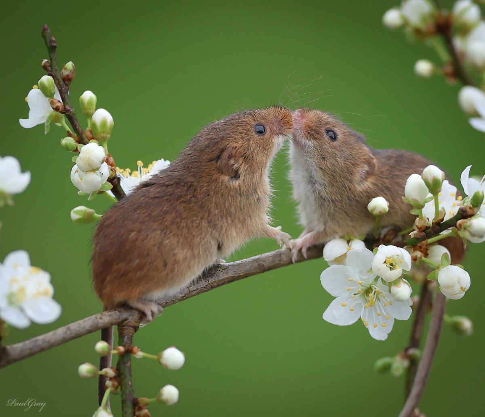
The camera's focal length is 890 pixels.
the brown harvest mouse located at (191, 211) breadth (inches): 0.9
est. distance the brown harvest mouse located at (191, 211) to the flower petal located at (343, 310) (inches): 1.5
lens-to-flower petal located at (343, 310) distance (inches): 7.2
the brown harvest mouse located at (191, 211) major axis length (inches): 2.3
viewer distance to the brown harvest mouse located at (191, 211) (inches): 7.5
